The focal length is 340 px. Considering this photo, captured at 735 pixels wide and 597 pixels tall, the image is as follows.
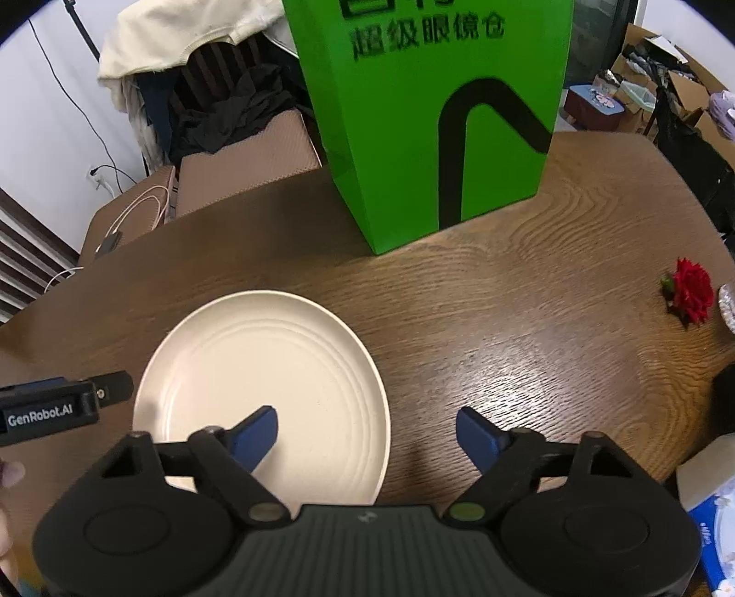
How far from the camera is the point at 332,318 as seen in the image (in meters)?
0.223

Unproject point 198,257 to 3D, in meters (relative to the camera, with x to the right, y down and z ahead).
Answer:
(-0.165, -0.071, 0.297)

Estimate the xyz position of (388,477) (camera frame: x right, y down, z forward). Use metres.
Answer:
(0.013, 0.096, 0.210)

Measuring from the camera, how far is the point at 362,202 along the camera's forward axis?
22.1cm

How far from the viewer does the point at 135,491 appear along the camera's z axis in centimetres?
5.3

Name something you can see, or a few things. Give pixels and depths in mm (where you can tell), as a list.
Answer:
- tall green paper bag (437,115): 171 mm
- red flower (692,289)

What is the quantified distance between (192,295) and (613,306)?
36.8 cm

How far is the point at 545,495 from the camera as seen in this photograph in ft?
0.184

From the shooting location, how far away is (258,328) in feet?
0.801

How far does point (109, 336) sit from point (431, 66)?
1.199 feet

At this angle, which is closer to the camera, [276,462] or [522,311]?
[276,462]

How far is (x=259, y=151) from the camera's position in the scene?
72.7 centimetres

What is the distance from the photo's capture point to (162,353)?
0.233m

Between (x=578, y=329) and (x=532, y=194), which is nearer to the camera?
(x=578, y=329)

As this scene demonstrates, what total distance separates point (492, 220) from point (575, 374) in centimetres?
14.6

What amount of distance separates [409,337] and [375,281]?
53 millimetres

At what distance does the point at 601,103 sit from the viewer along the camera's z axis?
1103mm
